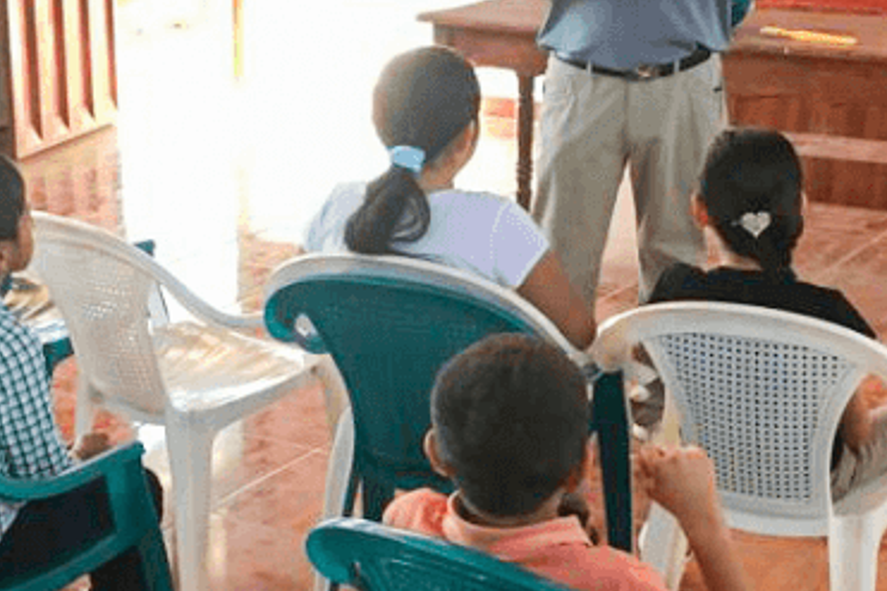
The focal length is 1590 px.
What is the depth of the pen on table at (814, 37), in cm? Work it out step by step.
Edges: (758, 30), (856, 44)
Physical span ~ 25.6 cm
Apparent span = sqrt((856 - 758)**2 + (44 - 30)**2) = 99 px
Distance from the camera = focal length * physical span / apparent span = 1590 * 25.6 / 99 = 411.2 cm
